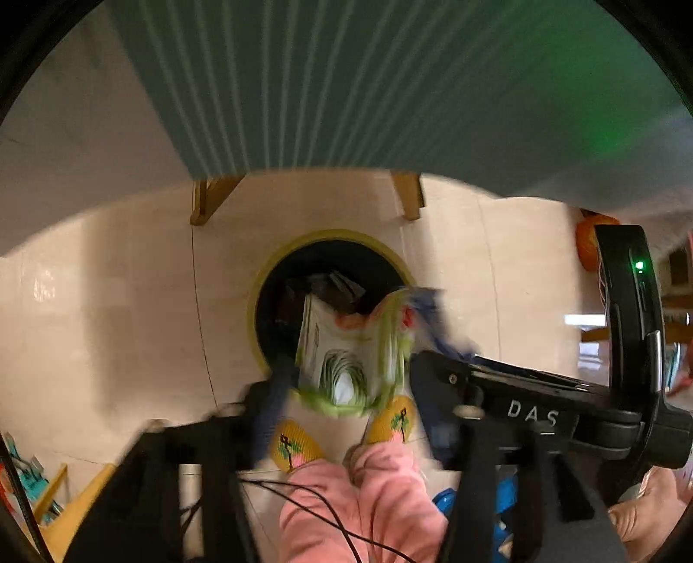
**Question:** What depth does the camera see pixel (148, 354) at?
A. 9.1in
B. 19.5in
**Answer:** B. 19.5in

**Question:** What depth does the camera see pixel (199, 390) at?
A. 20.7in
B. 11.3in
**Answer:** A. 20.7in

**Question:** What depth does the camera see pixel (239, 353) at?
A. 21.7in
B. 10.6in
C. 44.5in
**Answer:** A. 21.7in

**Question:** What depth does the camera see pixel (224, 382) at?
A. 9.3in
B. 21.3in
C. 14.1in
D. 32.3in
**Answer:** B. 21.3in

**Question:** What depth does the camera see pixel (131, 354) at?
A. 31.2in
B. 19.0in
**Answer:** B. 19.0in

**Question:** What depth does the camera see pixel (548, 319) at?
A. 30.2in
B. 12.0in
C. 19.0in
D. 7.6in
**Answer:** A. 30.2in

